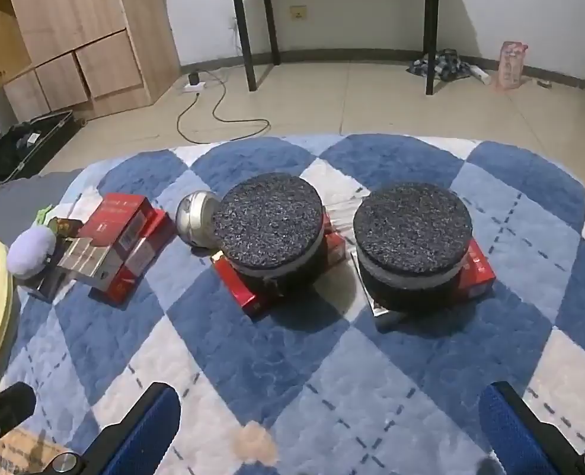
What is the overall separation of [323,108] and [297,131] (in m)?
0.19

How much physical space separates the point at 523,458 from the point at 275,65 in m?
2.01

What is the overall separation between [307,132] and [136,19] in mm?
1086

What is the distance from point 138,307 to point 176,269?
4.6 cm

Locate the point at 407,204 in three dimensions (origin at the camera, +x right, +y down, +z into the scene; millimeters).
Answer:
(66, -20, 208)

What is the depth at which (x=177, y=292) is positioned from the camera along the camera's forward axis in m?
0.29

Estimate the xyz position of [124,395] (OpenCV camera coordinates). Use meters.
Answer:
(-0.132, 0.116, 0.244)

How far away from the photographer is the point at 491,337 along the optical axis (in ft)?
0.70

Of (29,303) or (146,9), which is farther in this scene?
(146,9)

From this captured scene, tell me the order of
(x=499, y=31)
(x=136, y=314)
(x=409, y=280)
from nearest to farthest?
(x=409, y=280) → (x=136, y=314) → (x=499, y=31)

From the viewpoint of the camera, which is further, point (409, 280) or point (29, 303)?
point (29, 303)

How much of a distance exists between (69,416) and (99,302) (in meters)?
0.11

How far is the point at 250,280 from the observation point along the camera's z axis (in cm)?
23.1

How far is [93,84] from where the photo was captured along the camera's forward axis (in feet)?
5.47

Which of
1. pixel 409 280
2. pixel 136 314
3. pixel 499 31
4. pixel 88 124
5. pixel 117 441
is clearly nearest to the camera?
pixel 117 441

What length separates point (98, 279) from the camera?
271 mm

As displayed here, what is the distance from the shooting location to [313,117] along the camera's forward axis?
1422mm

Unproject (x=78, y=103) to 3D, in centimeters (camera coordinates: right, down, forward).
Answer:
(-122.2, -79.2, 176.0)

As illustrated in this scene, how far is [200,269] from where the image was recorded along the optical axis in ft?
0.99

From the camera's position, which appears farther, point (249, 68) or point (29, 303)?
point (249, 68)

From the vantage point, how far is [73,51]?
1.52 m

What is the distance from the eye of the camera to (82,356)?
0.27 meters

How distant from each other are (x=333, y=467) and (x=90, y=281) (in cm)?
23.1
